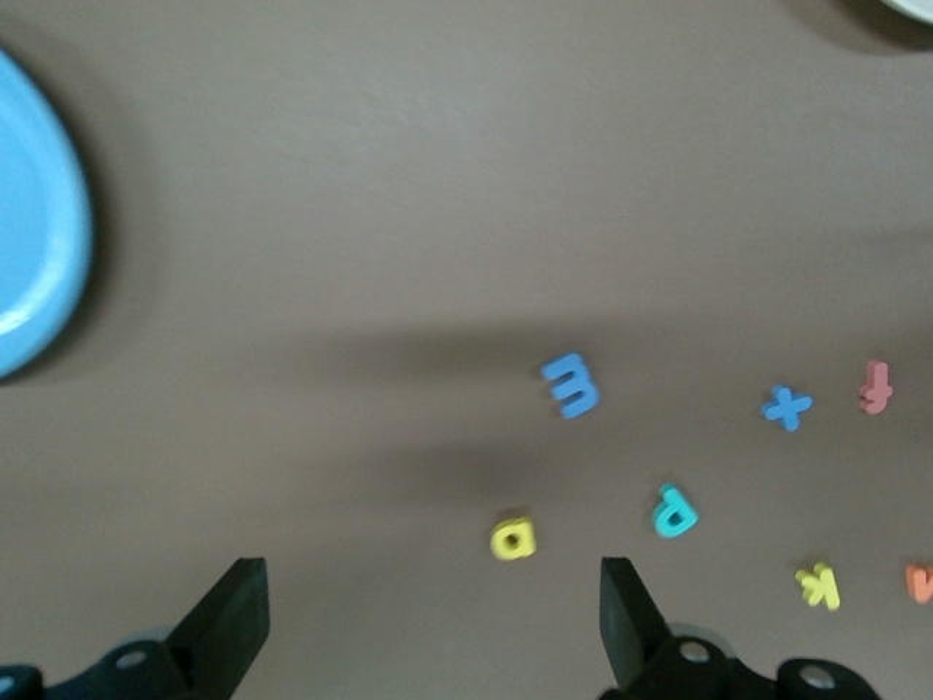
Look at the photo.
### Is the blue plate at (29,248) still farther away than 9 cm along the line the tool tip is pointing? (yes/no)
yes

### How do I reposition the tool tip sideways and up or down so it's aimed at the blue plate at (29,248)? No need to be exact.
22 cm to the left; 11 cm up

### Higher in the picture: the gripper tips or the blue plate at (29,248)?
the blue plate at (29,248)

